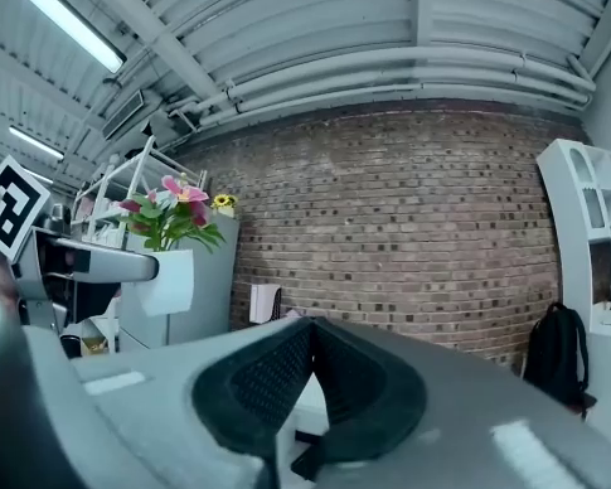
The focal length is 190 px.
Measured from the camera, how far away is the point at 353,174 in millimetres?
1228

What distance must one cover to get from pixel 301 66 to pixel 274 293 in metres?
1.579

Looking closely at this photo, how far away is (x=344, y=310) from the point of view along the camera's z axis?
1.102m

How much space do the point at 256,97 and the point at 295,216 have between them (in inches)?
44.07

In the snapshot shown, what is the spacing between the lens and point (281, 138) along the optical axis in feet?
4.887

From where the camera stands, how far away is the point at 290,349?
0.292 feet

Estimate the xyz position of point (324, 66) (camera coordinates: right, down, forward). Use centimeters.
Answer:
(12.1, -123.4, 99.2)

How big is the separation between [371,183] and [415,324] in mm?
915

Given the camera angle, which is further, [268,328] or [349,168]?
[349,168]

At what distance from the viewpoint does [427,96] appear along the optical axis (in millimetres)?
1130

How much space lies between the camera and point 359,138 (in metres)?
1.263

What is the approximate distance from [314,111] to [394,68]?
29.88 inches

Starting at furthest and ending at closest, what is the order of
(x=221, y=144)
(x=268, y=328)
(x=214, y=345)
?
1. (x=221, y=144)
2. (x=268, y=328)
3. (x=214, y=345)

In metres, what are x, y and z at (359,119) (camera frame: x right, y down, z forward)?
(0.431, -0.997, 1.291)

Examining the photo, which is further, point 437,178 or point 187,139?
point 187,139

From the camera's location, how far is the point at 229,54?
3.864 ft

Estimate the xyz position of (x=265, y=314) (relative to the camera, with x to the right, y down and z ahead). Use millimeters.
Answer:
(-224, 390, 1032)

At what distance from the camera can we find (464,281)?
35.72 inches

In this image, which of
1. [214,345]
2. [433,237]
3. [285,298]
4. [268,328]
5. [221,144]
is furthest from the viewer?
[221,144]

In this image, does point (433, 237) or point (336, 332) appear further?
point (433, 237)

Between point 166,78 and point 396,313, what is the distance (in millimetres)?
2907

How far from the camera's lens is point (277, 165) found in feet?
4.719

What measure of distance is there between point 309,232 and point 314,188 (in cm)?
32.3
